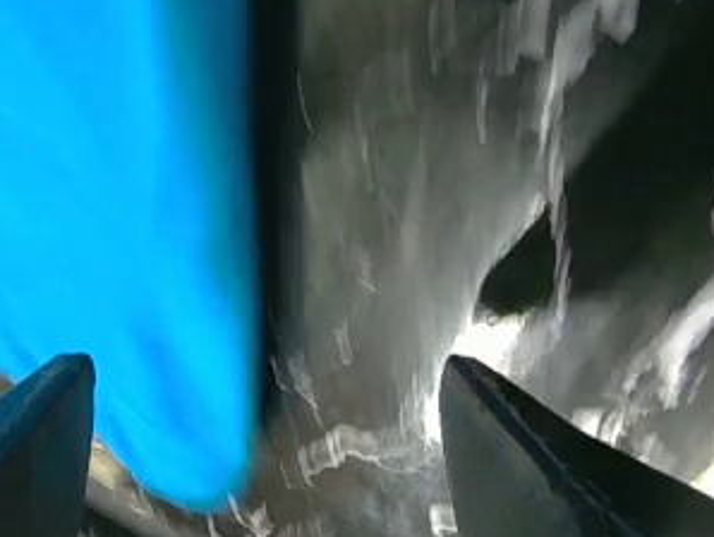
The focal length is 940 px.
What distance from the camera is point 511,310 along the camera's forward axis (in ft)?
0.485

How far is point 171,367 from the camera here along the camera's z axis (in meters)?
0.180

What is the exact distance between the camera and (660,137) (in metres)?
0.118

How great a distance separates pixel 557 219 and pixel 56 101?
0.080 meters

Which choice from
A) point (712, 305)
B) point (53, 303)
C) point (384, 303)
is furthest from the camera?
point (53, 303)

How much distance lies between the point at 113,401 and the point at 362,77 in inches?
3.97

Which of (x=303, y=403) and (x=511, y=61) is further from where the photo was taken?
(x=303, y=403)

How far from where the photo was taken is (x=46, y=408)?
0.115m

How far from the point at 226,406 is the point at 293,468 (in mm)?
33

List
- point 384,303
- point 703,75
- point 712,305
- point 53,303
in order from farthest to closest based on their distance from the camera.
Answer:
point 53,303 → point 384,303 → point 712,305 → point 703,75

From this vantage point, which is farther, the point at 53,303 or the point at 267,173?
the point at 53,303

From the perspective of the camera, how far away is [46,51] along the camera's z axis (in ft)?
0.459

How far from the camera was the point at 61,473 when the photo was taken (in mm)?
123

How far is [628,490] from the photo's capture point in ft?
0.301

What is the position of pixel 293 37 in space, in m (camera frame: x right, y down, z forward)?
(-0.009, -0.032, 0.130)

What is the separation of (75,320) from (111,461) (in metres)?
0.073

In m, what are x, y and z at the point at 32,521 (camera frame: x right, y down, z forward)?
(-0.038, 0.030, 0.107)

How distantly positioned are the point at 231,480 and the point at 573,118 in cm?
11.5

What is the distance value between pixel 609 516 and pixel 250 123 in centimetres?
8.0

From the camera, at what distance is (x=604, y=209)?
0.128m

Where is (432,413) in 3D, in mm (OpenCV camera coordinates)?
(13, 26, 174)

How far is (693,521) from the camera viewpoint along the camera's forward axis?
84mm

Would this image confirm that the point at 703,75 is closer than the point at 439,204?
Yes
